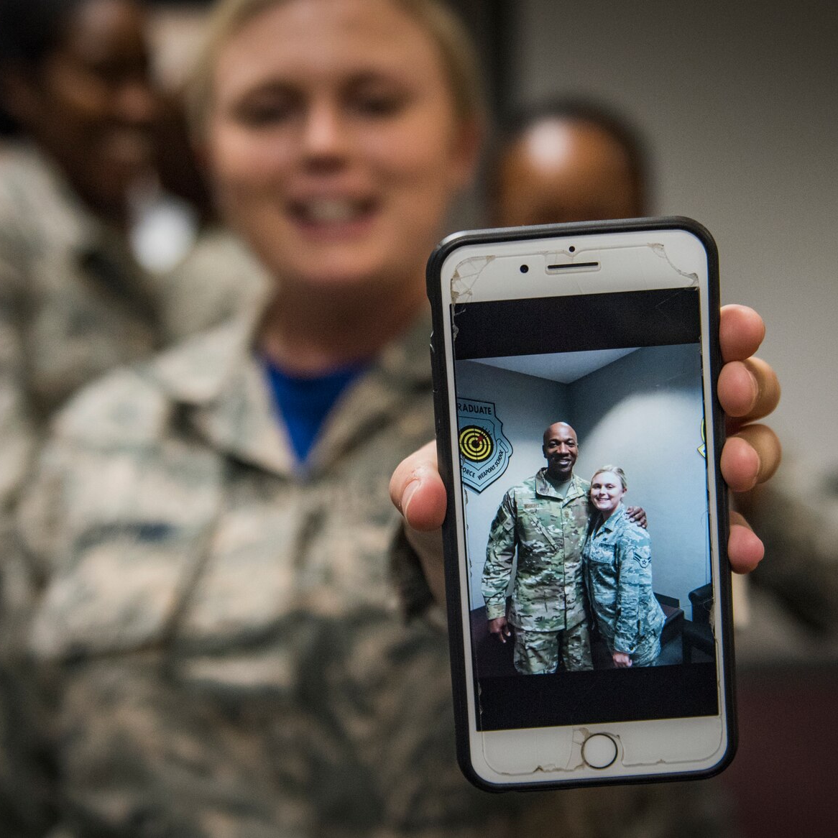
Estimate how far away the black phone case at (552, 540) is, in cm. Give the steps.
Opposite edges: (570, 222), (599, 784)
Actual span ≈ 19.4 cm
Span in the image = √((599 − 570)² + (784 − 222)²) = 563 px
Focal length ≈ 1090 px
Distance = focal length × actual span ÷ span in the image = 1090 × 19.4 ÷ 563 = 37.6 cm
